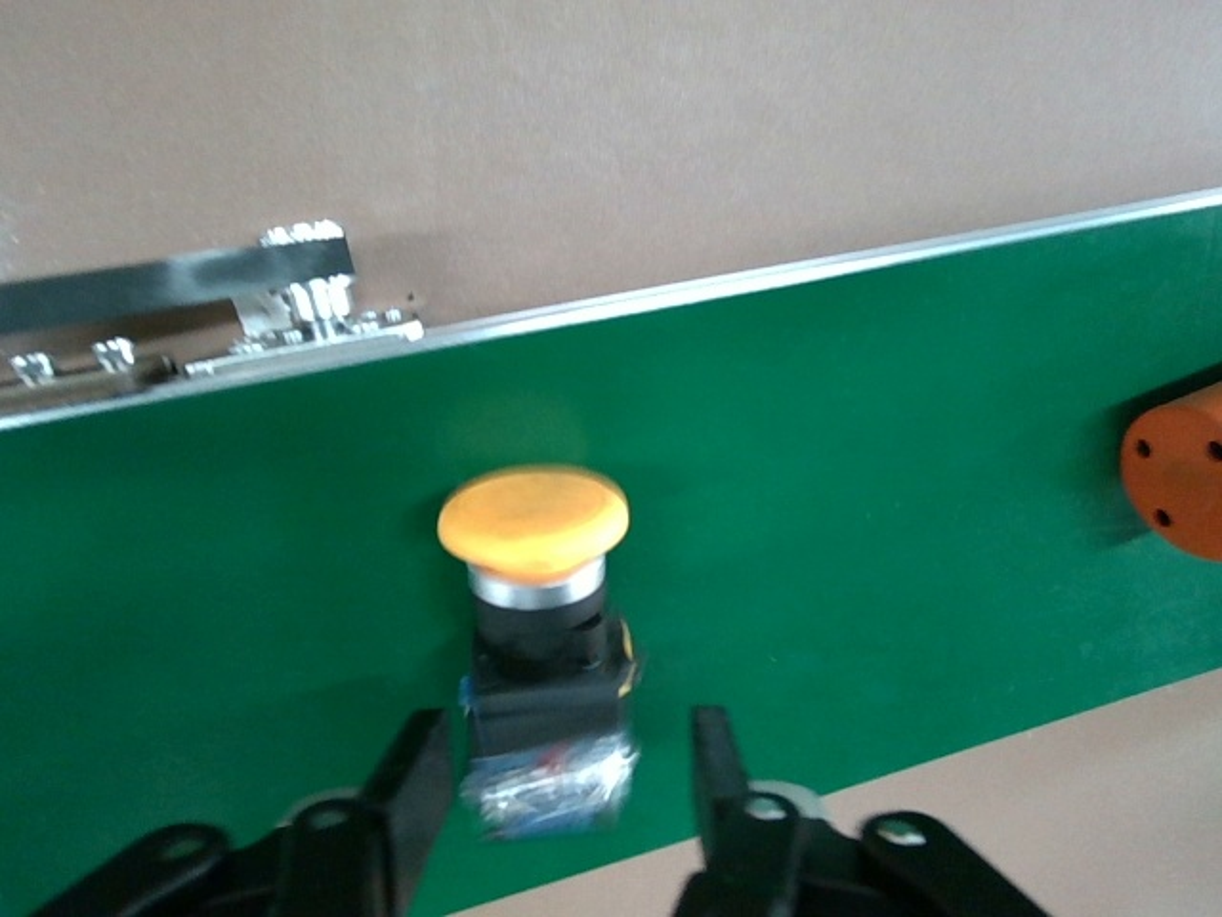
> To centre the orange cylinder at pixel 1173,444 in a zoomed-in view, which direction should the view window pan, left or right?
right
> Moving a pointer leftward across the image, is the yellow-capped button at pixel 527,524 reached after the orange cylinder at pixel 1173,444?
yes
